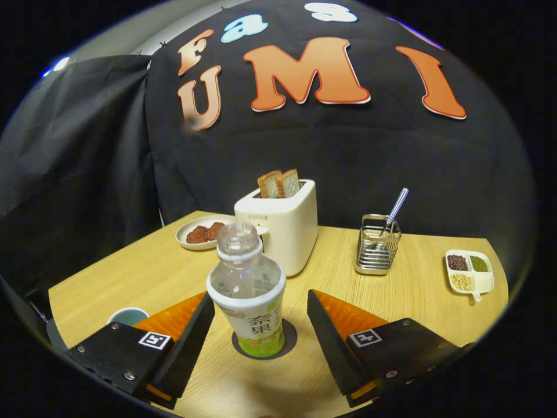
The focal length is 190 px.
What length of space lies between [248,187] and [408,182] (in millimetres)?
481

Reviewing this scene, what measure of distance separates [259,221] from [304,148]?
11.52 inches

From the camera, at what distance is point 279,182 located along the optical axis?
0.321 meters

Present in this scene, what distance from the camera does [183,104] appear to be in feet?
1.987

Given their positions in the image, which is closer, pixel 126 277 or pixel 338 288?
pixel 338 288

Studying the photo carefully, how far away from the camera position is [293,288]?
0.962 feet

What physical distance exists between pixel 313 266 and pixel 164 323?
0.297m

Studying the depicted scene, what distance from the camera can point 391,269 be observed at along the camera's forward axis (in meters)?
0.285

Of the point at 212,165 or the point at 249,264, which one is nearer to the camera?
the point at 249,264

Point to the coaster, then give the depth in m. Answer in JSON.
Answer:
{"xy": [290, 338], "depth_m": 0.198}

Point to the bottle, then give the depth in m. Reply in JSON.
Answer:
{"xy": [249, 294], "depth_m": 0.111}

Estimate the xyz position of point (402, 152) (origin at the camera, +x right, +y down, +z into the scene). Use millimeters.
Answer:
(291, -152, 353)

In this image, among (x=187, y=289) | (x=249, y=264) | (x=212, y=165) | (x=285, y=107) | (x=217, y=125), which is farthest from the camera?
(x=212, y=165)

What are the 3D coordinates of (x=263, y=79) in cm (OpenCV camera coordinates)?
(-3.0, -42.6, 41.9)

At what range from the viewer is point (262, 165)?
560 millimetres

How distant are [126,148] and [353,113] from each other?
96.8 cm

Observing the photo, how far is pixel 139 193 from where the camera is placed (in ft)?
2.540

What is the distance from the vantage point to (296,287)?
0.294 meters

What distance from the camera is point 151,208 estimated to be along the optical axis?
84.6 centimetres
